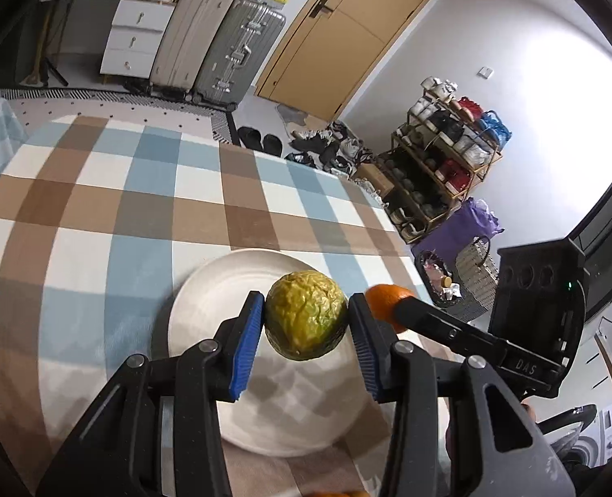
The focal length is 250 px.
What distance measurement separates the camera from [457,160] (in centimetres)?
149.2

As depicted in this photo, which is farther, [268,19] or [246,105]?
[246,105]

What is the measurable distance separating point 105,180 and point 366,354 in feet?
1.189

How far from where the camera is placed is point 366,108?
100.21 inches

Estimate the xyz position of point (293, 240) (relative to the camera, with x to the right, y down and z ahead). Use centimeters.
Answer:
(-1.9, -1.3, 38.9)

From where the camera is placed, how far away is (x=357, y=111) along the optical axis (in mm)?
2659

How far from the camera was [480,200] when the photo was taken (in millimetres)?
1445

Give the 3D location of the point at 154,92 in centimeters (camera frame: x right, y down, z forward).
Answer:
(-110.1, -109.8, 130.0)

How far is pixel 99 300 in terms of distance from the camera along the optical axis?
0.181 meters

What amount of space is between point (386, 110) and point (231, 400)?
2.867m

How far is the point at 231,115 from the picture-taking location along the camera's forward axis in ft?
5.452

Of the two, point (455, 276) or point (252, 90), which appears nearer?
point (455, 276)

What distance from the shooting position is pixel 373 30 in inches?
73.16

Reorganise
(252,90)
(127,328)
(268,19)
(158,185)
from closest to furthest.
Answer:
1. (127,328)
2. (158,185)
3. (268,19)
4. (252,90)

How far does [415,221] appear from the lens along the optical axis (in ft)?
5.896

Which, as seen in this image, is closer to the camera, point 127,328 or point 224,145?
point 127,328

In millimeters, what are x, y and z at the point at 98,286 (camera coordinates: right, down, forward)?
(-209, 42, 187)

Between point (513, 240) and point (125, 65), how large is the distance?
304.3 centimetres

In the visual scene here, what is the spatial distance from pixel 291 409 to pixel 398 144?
2.349 metres

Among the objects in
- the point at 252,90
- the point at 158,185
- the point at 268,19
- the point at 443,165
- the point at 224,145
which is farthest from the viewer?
the point at 252,90

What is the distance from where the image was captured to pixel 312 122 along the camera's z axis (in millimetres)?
2524

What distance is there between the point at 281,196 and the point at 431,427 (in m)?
0.424

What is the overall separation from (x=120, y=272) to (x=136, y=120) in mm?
1414
